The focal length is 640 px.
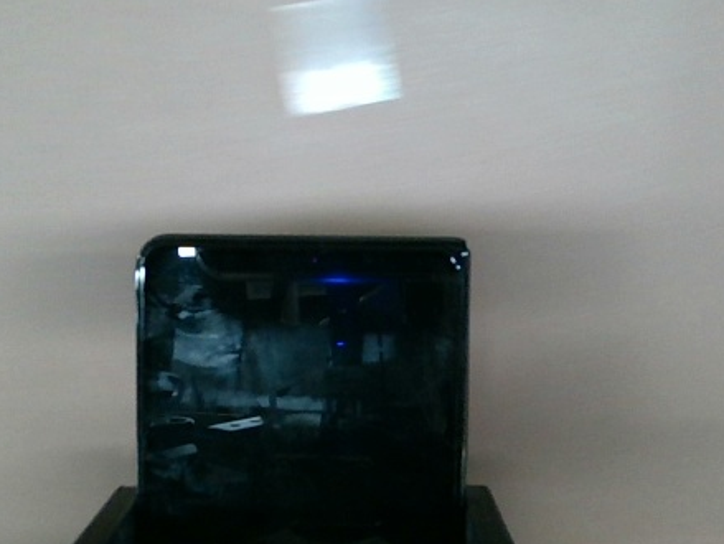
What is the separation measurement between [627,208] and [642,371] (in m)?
0.05

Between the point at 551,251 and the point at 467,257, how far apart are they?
0.06m

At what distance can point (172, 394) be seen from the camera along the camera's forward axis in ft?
0.43

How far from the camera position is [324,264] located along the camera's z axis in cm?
13.1

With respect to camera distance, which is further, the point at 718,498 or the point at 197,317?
the point at 718,498

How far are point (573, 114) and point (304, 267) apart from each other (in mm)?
90

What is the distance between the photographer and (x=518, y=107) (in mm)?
172

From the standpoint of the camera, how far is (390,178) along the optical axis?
0.17 metres

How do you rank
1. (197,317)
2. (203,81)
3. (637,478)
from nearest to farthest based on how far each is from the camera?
(197,317), (203,81), (637,478)

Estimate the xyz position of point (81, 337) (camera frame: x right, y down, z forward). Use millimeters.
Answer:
(-82, 19, 183)

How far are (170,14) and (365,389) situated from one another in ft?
0.37

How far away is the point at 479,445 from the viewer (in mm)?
188

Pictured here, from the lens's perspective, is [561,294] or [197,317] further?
[561,294]

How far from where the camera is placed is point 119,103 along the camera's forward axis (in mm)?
171

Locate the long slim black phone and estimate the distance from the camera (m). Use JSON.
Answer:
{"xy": [300, 444], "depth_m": 0.134}

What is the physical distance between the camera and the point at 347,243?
131 mm

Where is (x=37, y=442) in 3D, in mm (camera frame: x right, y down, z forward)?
(-98, 51, 188)

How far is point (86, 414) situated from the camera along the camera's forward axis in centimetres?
18.7
